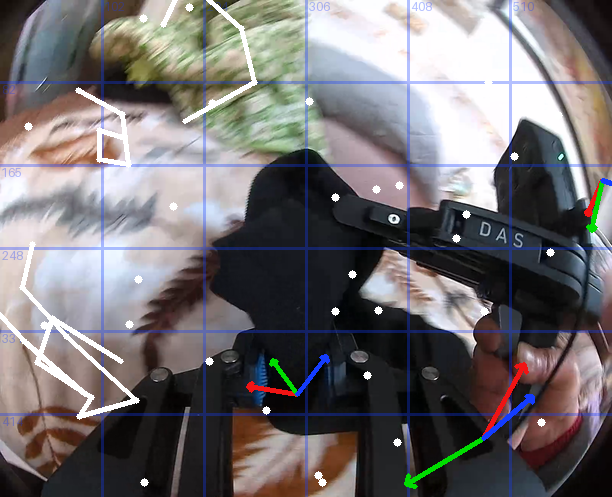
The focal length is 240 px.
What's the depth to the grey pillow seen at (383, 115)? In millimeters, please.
around 509 mm
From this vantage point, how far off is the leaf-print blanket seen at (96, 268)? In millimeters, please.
around 131 mm
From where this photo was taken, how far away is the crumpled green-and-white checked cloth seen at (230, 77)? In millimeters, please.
around 343 mm
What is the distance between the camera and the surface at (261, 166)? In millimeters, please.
around 411 mm
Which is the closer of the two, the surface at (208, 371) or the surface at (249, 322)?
the surface at (208, 371)
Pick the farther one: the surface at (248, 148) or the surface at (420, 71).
the surface at (420, 71)
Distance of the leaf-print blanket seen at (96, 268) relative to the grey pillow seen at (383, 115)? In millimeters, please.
around 648 mm
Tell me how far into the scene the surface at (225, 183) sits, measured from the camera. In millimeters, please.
around 291 mm
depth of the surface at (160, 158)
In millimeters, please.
around 254 mm
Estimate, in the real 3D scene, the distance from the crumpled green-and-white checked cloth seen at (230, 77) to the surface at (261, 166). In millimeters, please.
around 194 mm
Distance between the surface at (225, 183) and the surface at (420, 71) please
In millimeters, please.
around 928 mm
